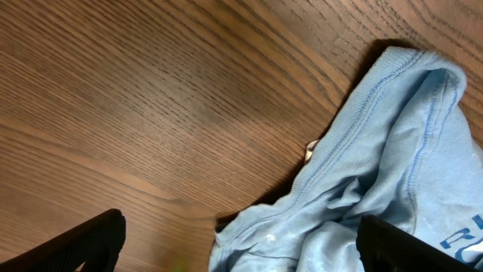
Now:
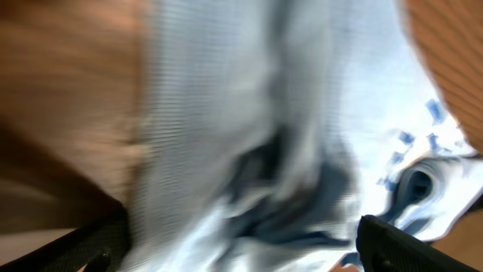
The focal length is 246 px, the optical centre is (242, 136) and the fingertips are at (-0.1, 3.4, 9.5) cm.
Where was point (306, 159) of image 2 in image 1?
[385, 193]
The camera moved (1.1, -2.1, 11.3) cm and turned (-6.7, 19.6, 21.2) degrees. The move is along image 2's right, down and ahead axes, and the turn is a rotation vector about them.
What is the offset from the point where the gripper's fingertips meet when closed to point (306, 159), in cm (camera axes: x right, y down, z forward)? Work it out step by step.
Same point in image 1: (385, 193)
Lens distortion: small
With the camera's turn undone = (385, 193) rotated by (6.7, -19.6, -21.2) degrees = (293, 125)
Parallax in y = 125 − 159 = -34 px
Pixels from centre = 125 − 136 = -11 px
Depth = (focal length × move down − pixels from centre × move ahead) / parallax = (246 × (-2.1) − (-11) × 11.3) / (-34) = (-516.6 − (-124.3)) / (-34) = -392.3 / (-34) = 11.5 cm
Right of the camera = (x − centre x) × depth / focal length = (306 − 242) × 11.5 / 246 = 3.0 cm
Down from the camera = (y − centre y) × depth / focal length = (159 − 136) × 11.5 / 246 = 1.1 cm
From the fingertips = (right, down, depth) − fingertips = (3.0, 1.1, 11.5) − (-0.1, 3.4, 9.5) = (3.1, -2.3, 2.0) cm
Would closing now pinch that exact spot? no
